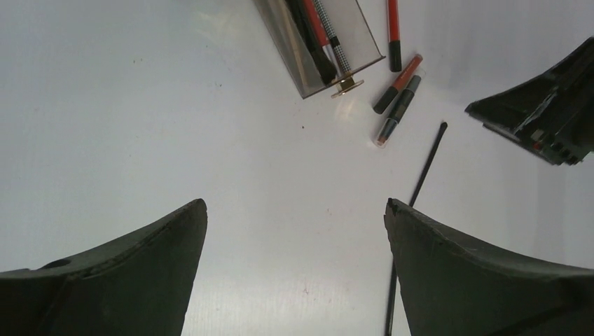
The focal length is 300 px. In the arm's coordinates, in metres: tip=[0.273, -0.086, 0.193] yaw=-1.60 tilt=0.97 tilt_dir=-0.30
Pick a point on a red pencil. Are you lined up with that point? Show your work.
Red pencil: at (390, 31)
Spot straight below the gripper: (235, 192)
Offset right in the picture ≈ 0.198 m
Offset up in the picture ≈ 0.206 m
Picture right, in the arm's axes = (cos(yaw), sin(yaw)) = (cos(-1.60), sin(-1.60)) = (-0.029, -1.000)
Picture up, in the arm's axes = (-sin(yaw), cos(yaw)) = (1.000, -0.029)
Move = offset right × picture right + offset up × picture up = 0.198 × (-0.029, -1.000) + 0.206 × (1.000, -0.029) = (0.200, -0.204) m
Target = tip + move = (0.273, -0.086) + (0.200, -0.204) = (0.473, -0.290) m
Length of the move = √(0.200² + (-0.204)²) = 0.286 m
Lined up (within 0.02 m)? 0.286 ≥ 0.02, so no
